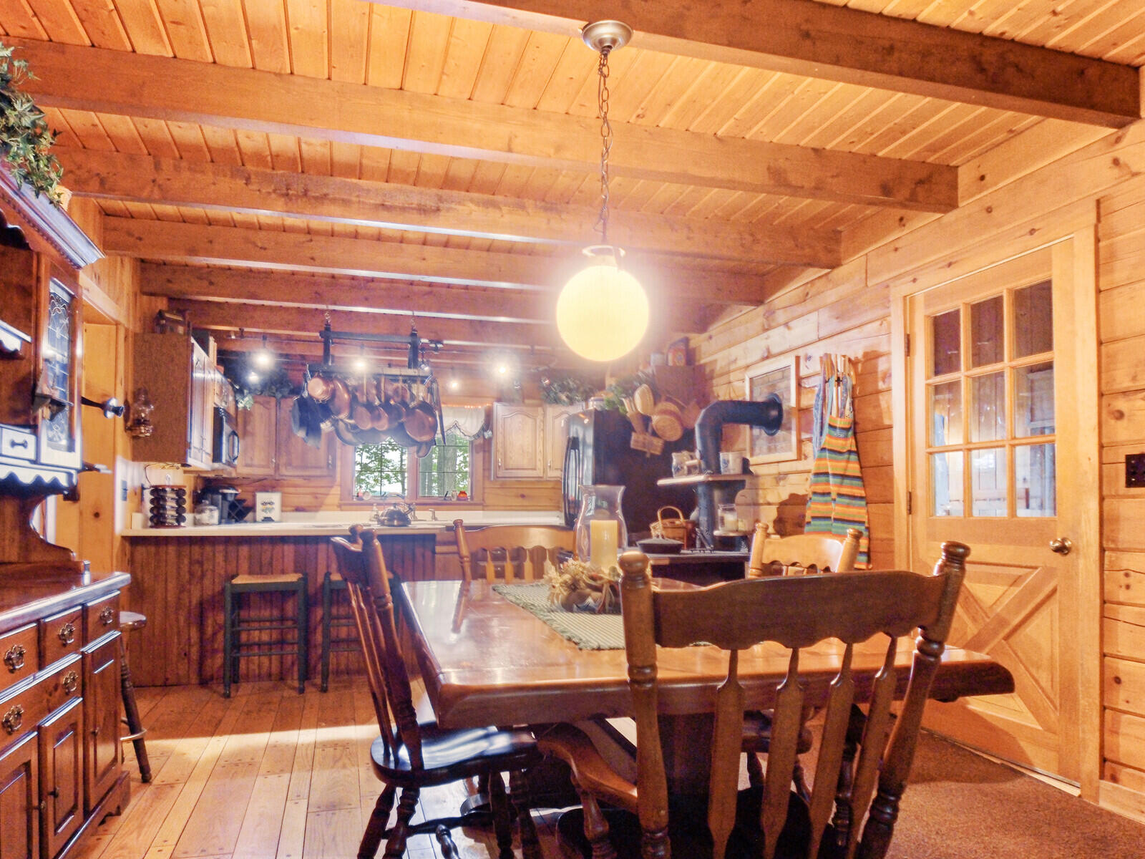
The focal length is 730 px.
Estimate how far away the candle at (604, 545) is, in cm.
220.0
